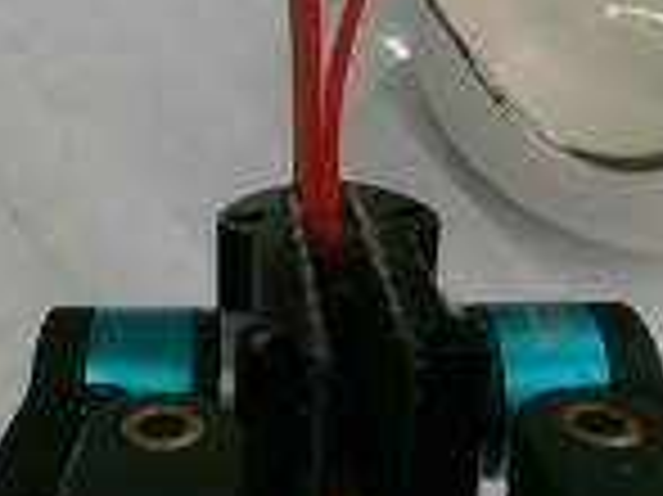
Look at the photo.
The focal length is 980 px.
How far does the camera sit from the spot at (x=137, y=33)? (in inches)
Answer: Close to 12 in.
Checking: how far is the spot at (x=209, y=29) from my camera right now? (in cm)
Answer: That's 31 cm.
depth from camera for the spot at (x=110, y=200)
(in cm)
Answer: Around 27 cm.
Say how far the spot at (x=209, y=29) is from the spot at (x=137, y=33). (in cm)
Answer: About 2 cm, straight-line.
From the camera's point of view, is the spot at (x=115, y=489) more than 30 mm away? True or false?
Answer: True
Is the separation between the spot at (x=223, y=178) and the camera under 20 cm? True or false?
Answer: False
